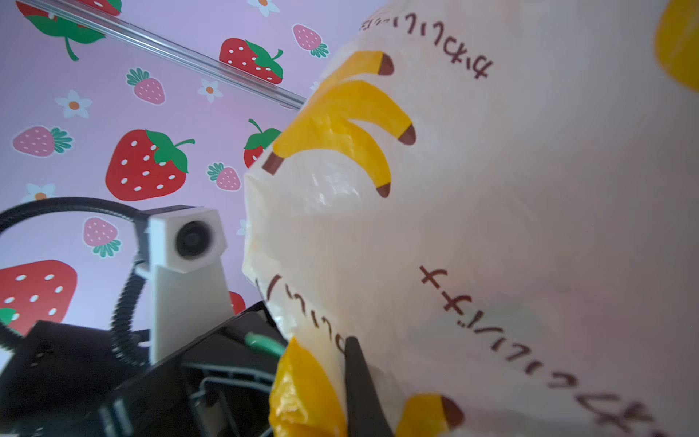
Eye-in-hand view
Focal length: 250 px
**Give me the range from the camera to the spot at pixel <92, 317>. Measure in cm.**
around 59.8 cm

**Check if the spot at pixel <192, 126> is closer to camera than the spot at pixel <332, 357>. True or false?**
false

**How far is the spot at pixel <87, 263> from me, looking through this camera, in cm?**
around 59.6 cm

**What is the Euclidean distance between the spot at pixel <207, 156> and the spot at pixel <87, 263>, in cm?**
around 37.2 cm

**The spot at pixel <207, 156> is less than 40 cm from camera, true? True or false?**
false

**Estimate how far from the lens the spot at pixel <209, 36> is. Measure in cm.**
around 61.4 cm

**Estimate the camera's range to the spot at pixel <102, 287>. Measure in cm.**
around 60.6 cm

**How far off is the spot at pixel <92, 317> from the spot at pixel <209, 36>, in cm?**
around 71.4 cm

